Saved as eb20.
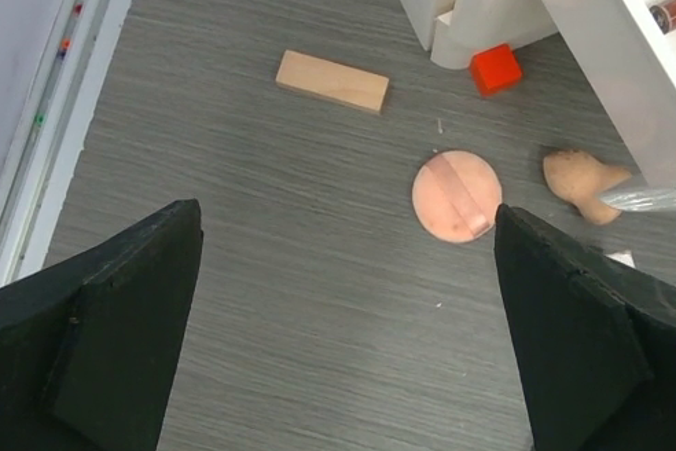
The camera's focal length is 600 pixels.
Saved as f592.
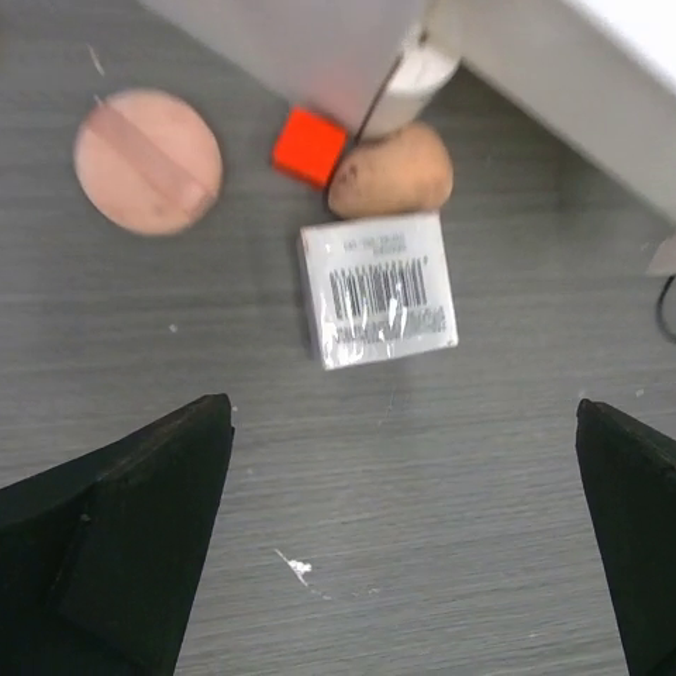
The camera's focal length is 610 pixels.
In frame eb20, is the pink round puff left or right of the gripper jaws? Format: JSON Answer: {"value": "right"}
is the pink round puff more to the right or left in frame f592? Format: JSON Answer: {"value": "left"}
